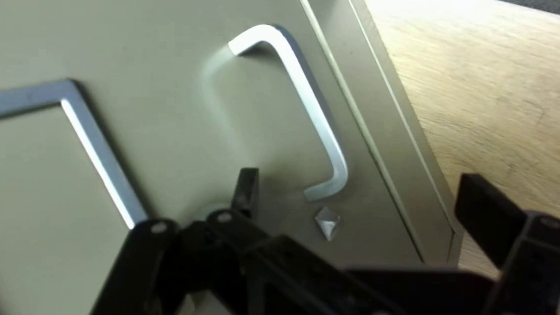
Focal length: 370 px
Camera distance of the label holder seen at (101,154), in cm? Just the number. 12.1
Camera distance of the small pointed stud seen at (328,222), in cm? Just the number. 20.6
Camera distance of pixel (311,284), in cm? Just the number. 8.2
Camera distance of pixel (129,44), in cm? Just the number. 14.7
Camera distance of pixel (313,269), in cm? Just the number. 8.7
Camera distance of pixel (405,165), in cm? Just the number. 33.1
